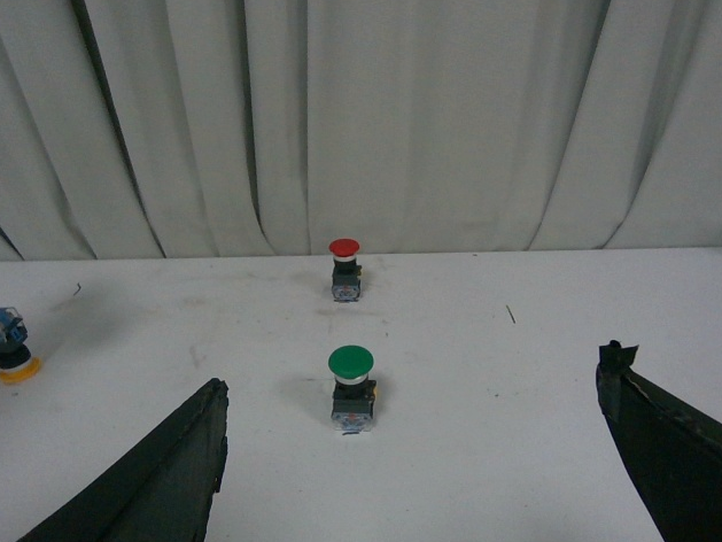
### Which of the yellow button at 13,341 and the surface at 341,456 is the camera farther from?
the yellow button at 13,341

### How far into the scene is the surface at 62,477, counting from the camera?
38.1 centimeters

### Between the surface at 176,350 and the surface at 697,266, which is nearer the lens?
the surface at 176,350

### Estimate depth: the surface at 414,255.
70.9 centimeters

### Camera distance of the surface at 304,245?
70.1 centimeters

